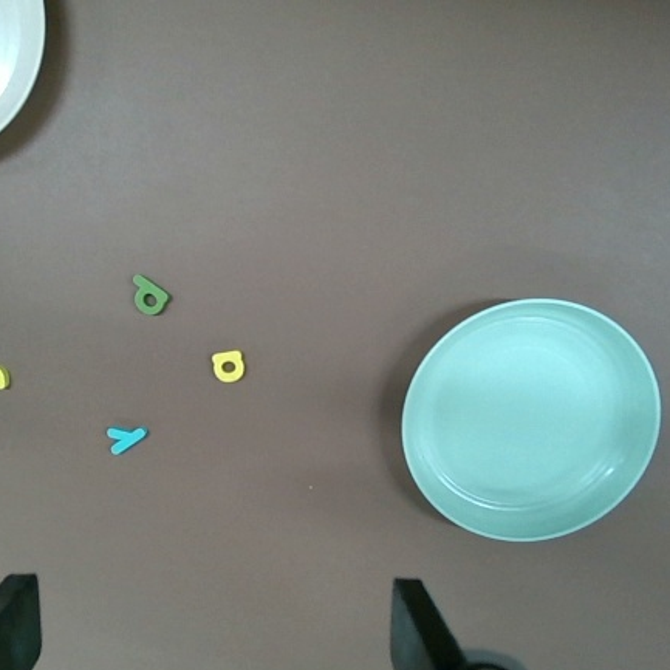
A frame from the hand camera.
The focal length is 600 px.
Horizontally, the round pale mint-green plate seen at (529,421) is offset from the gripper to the right.
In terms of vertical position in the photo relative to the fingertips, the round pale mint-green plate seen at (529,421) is further up.
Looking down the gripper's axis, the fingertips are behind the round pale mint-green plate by 0.321 m.
